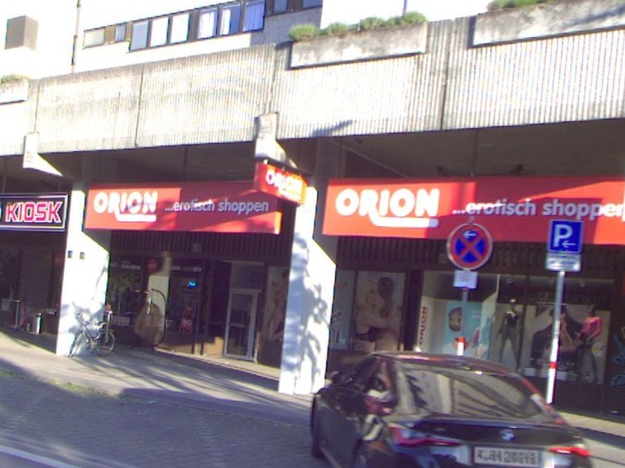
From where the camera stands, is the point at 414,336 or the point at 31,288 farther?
the point at 31,288

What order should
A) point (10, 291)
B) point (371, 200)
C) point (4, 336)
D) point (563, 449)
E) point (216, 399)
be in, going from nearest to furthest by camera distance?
point (563, 449), point (216, 399), point (371, 200), point (4, 336), point (10, 291)

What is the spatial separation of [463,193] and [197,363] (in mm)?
10641

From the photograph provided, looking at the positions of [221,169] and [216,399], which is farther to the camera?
[221,169]

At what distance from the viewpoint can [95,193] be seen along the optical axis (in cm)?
2039

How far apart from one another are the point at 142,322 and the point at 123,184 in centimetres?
475

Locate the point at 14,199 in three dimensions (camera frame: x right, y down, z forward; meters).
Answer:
(-8.42, -0.95, 22.42)

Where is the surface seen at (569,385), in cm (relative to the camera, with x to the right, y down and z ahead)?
(601, 345, 1885)

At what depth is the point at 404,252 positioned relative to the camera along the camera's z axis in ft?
71.5

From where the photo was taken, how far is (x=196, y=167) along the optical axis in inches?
847

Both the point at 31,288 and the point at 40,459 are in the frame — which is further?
the point at 31,288

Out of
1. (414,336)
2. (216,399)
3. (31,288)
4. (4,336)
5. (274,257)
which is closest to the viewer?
(216,399)

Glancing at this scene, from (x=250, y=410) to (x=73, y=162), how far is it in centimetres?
985

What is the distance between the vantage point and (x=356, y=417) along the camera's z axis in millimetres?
7731

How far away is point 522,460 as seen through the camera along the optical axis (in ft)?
20.4

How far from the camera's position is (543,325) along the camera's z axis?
66.0 ft

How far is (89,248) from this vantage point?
20951 millimetres

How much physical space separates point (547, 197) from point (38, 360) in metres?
12.3

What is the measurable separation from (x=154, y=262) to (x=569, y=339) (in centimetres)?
1359

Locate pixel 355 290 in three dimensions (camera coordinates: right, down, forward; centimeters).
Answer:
(116, 154, 2235)

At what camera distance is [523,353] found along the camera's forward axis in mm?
20359

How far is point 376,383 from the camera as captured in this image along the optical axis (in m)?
7.78

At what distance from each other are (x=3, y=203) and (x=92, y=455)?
1591 cm
